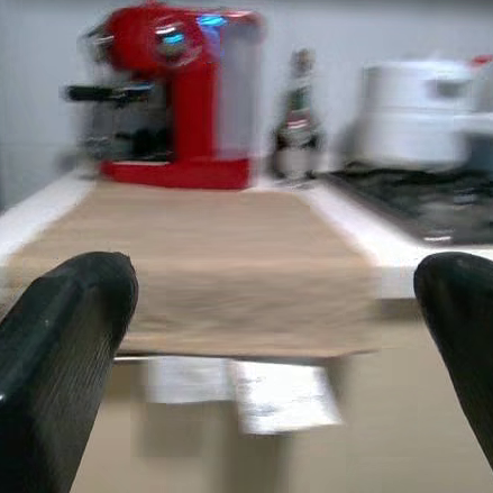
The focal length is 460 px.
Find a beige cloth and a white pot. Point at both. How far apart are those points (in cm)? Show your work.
Beige cloth: pixel (244, 273), depth ≈ 39.3 cm
White pot: pixel (399, 85), depth ≈ 75.4 cm
Offset in the image plane ≈ 37.4 cm
Depth offset = 75.4 − 39.3 = 36.1 cm
Straight-line distance = √(offset in the image plane² + depth offset²) = √(37.4² + 36.1²) = 52.0 cm
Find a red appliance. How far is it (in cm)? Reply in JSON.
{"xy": [199, 52], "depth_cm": 67.7}
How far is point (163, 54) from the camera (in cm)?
67.3
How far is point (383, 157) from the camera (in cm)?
78.8
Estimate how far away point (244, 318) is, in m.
0.39
